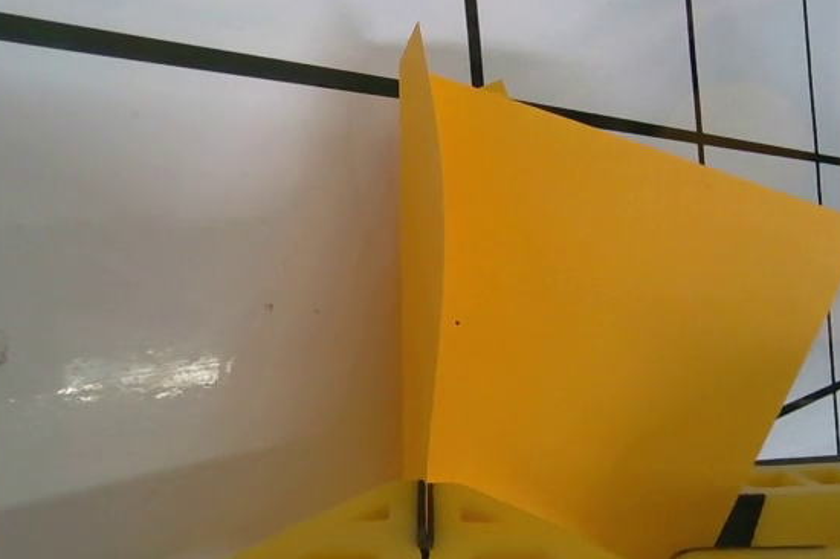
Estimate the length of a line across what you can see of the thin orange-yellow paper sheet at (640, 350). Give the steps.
Physical span ≈ 7.0 cm
Opposite edges: (401, 249), (778, 409)
Apparent span = √((778 − 401)² + (409 − 249)²) = 410 px
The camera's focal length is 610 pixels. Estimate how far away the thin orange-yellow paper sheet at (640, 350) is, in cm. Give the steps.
Depth = focal length × physical span / apparent span = 610 × 7.0 / 410 = 10.4 cm
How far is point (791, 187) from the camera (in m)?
0.24
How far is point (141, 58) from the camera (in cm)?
9.5
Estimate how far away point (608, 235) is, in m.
0.10
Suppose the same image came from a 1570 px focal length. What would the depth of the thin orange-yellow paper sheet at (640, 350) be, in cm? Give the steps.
Depth = focal length × physical span / apparent span = 1570 × 7.0 / 410 = 26.8 cm
